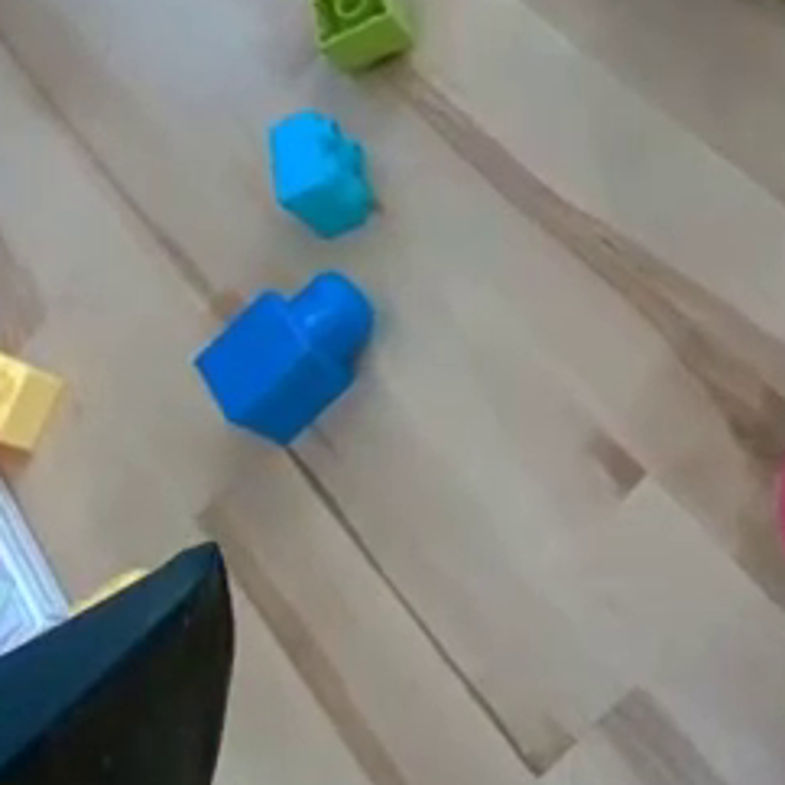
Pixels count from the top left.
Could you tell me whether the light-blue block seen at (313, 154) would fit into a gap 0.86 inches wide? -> No
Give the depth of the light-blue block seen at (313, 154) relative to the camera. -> 36.8 centimeters
